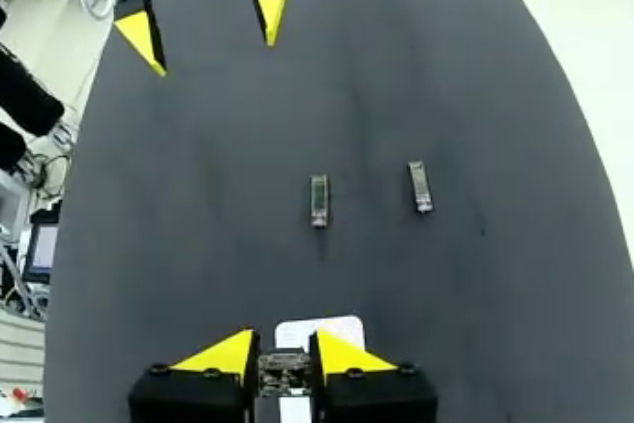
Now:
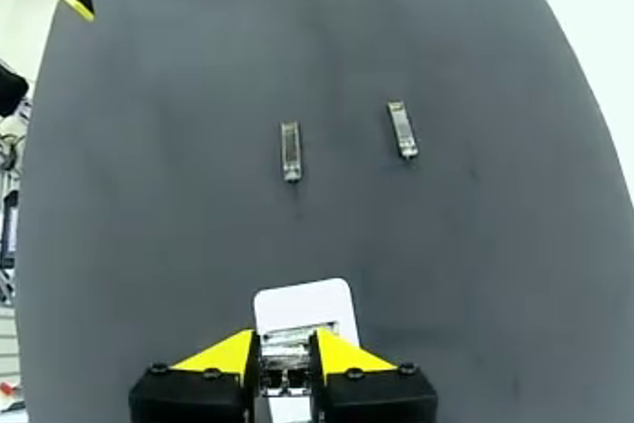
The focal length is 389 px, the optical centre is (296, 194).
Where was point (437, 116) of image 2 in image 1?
[452, 175]
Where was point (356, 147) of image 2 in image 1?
[378, 200]
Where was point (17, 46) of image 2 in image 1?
[56, 70]
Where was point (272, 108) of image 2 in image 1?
[303, 160]
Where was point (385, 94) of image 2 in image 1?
[407, 153]
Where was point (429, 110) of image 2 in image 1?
[446, 168]
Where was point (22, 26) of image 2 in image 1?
[64, 51]
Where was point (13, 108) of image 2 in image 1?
[47, 130]
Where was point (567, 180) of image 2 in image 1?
[569, 236]
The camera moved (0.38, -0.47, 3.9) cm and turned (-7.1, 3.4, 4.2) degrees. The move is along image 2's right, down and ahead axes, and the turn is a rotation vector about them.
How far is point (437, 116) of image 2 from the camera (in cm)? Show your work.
In image 1: (452, 175)
Lens distortion: too large to triangulate
Estimated depth: about 34.3 cm
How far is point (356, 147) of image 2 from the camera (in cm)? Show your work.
In image 1: (378, 200)
Lens distortion: small
Corrected for the turn = (378, 200) rotated by (7.1, -3.4, -4.2) degrees = (353, 147)
Parallax in x = 353 - 356 = -3 px, too small to triangulate
Estimated depth: about 34.5 cm
